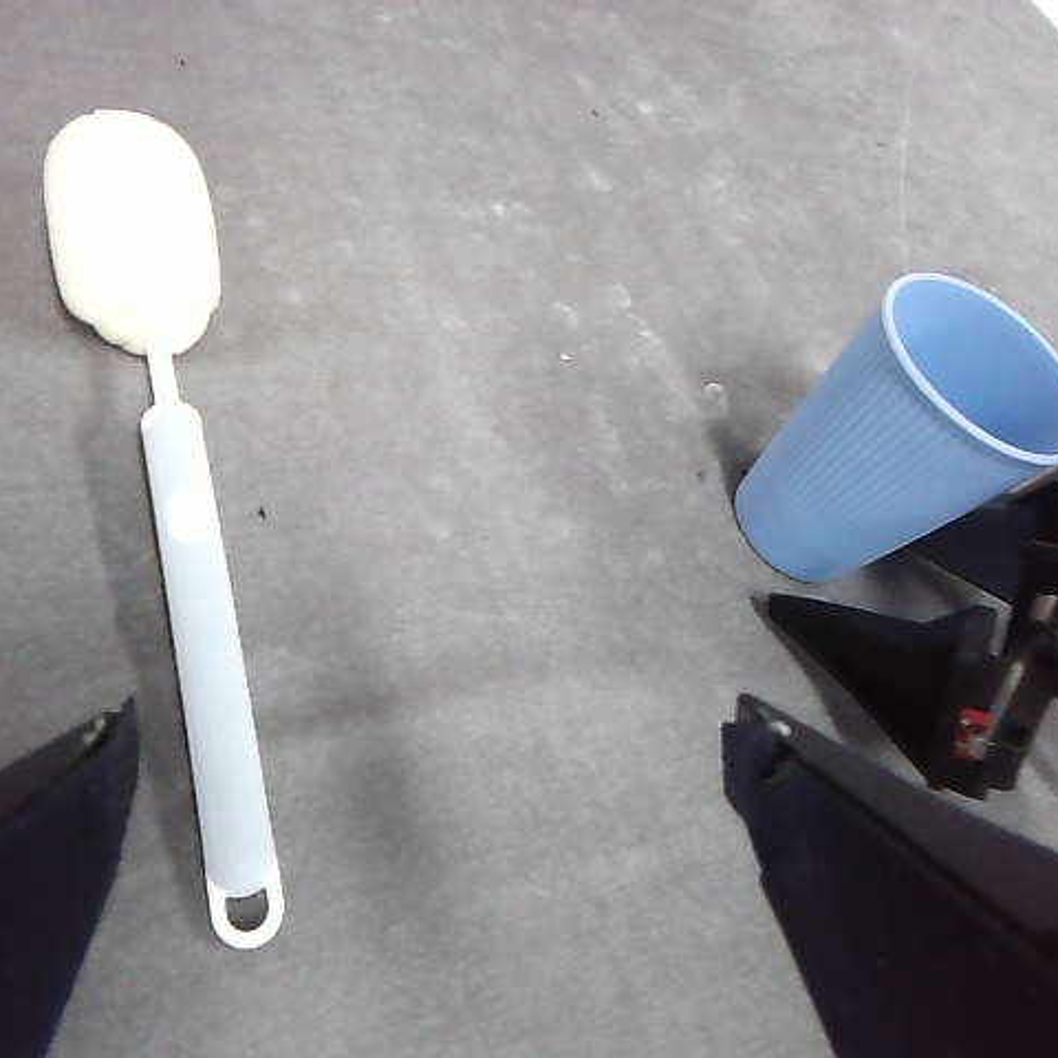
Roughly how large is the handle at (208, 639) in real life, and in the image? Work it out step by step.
Actual size: about 16.5 cm
Opposite edges: (174, 399), (252, 947)
Size in the image = sqrt((252 - 174)^2 + (947 - 399)^2) = 554 px
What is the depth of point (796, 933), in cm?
11.4
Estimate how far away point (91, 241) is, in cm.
32.4
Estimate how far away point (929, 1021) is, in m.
0.090
